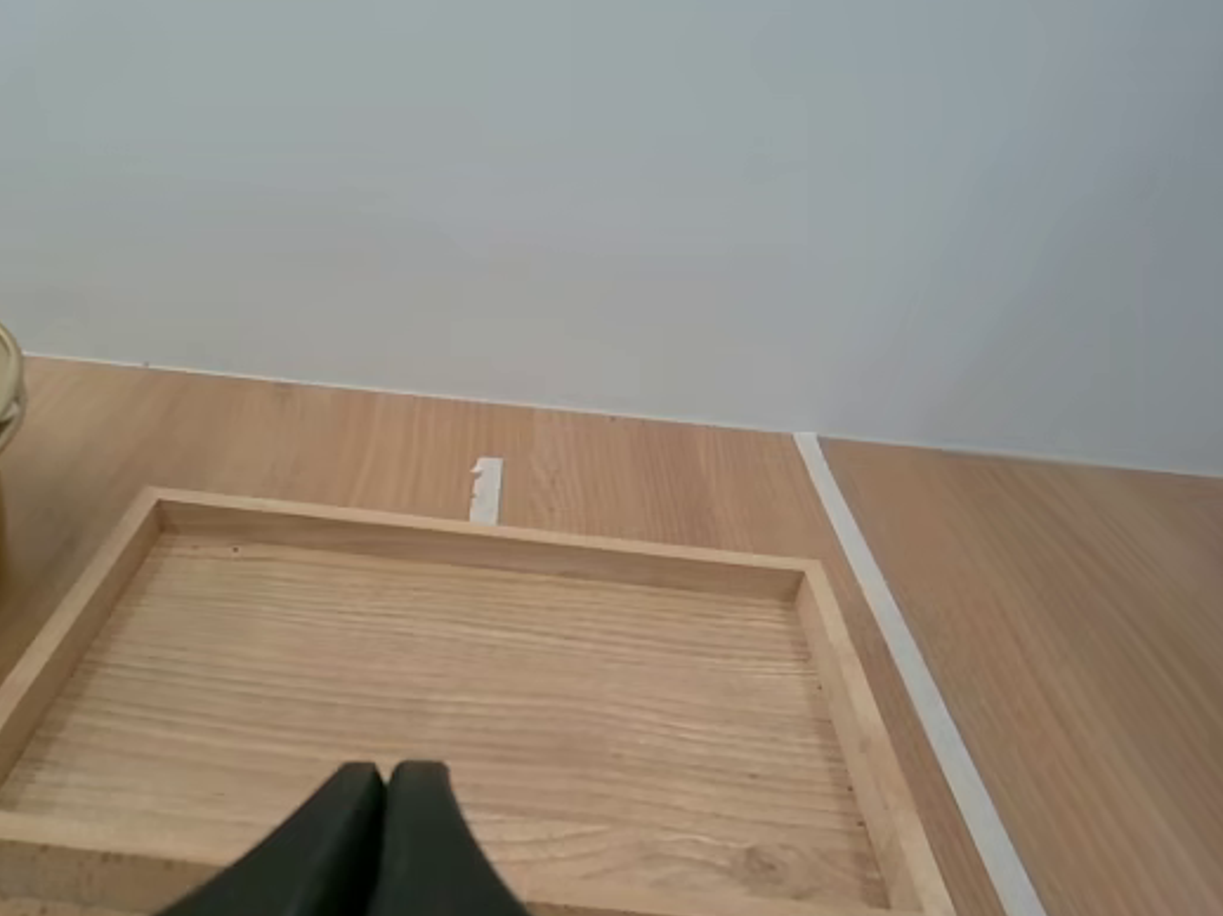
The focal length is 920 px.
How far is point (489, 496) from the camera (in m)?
0.411
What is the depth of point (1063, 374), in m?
0.461
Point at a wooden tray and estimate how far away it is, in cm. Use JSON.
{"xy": [655, 721], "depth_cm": 29.5}
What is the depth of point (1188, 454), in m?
0.484
